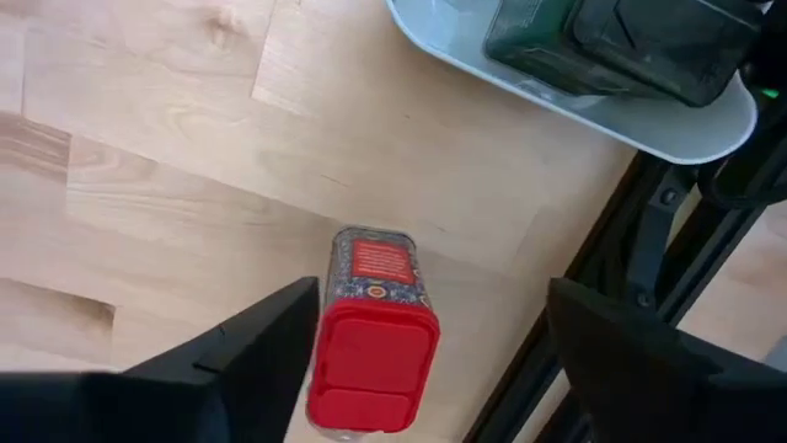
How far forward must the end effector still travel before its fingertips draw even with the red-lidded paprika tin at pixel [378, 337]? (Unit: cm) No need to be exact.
3

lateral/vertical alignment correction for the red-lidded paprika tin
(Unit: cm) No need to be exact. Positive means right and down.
-2, 4

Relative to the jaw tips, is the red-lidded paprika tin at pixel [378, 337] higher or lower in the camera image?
lower

